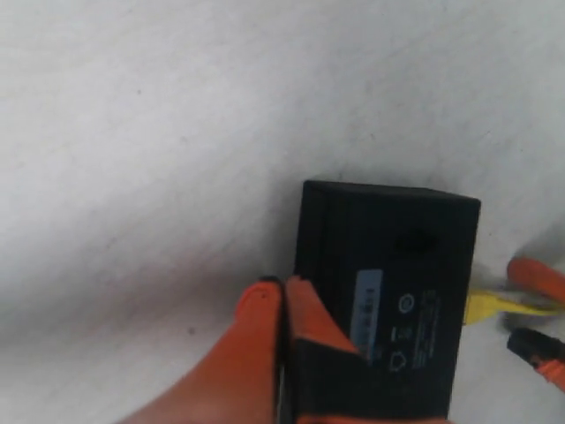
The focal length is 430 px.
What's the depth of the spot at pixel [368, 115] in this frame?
0.145 metres
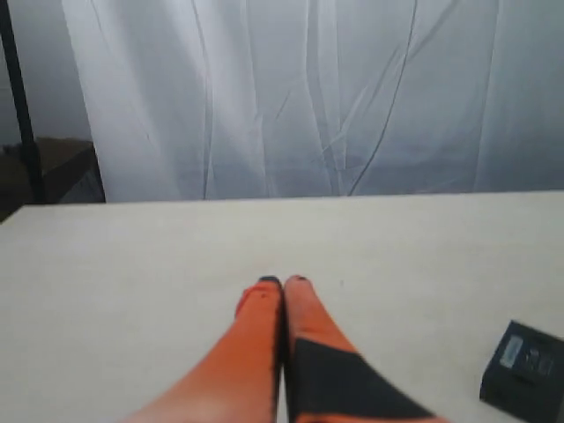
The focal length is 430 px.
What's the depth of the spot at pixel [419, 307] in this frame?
0.464 metres
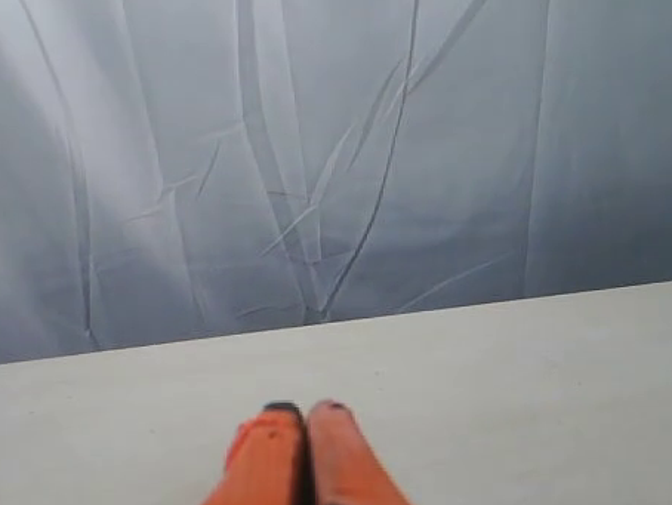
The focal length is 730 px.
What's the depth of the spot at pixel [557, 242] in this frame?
0.901 metres
